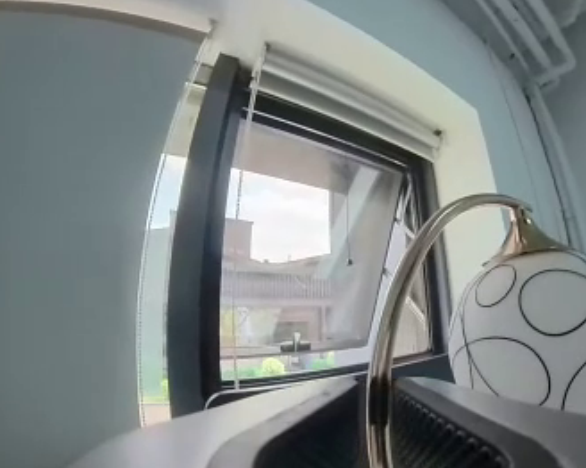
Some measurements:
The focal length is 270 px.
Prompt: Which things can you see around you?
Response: A window, a rolled-up blind, hanging cords, pipes, a shiny curved metal tube and a white patterned shade.

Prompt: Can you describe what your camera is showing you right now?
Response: I see a dark-framed window tilted open in a pale blue-grey wall, with a curved metal piece and a rounded white object with black loops in front of it.

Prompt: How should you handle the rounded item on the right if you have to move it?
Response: Gently, without squeezing or knocking it.

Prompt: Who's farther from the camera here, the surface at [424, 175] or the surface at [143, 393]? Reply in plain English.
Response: Looks like the surface at [424, 175].

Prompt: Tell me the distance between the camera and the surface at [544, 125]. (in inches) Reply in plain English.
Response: 49.3 inches from the camera.

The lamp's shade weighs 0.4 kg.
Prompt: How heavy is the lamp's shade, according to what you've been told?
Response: 0.4 kg

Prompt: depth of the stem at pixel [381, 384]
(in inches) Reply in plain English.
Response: 3.5 inches or so.

